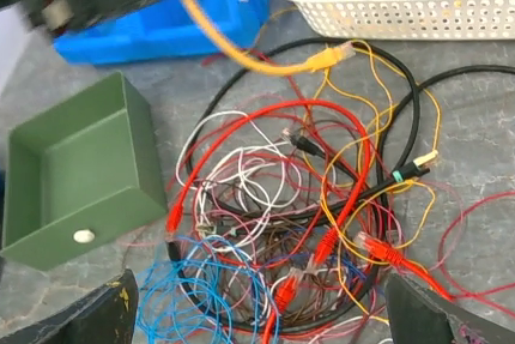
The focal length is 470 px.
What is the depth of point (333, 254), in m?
0.425
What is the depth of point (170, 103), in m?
0.614
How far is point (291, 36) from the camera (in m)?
0.585
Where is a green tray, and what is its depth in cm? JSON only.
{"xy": [84, 183], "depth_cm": 61.0}
